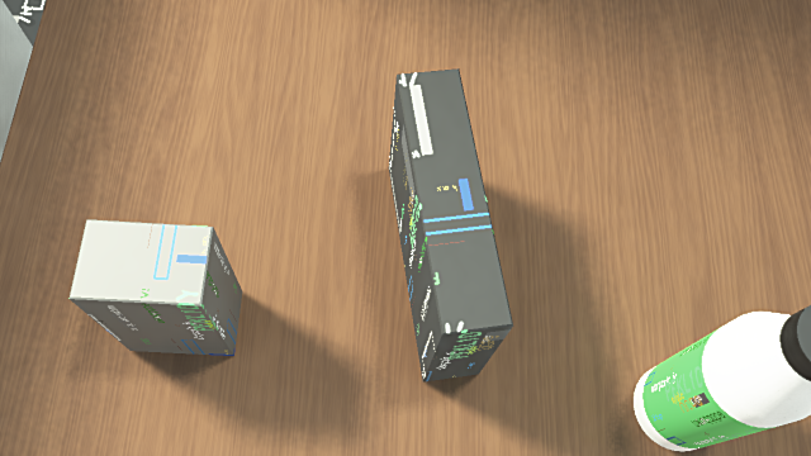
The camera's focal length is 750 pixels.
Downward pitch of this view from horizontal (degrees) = 67 degrees
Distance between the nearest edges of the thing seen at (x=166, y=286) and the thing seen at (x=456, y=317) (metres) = 0.096 metres
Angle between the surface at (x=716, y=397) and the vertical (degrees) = 0 degrees
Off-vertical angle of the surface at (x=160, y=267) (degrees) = 90 degrees
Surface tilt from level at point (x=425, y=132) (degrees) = 0 degrees
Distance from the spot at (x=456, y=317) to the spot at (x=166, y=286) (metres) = 0.131 metres
